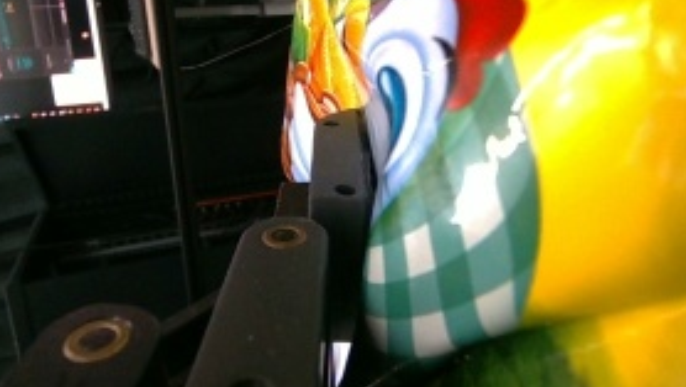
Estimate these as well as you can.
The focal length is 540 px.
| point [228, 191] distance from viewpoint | 203.5 centimeters. |
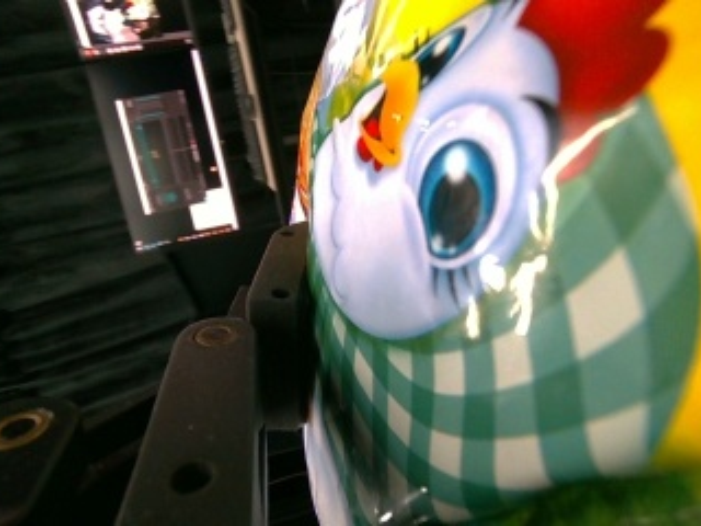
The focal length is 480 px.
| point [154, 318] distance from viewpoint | 210.8 centimeters. |
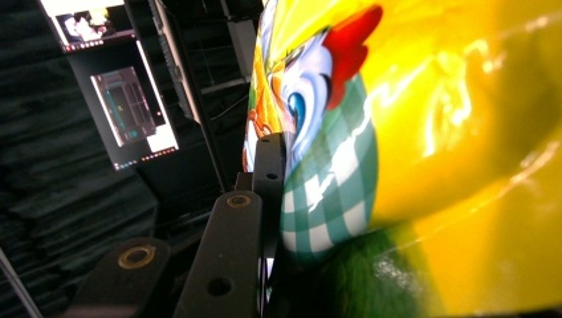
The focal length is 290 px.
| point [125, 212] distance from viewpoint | 200.4 centimeters. |
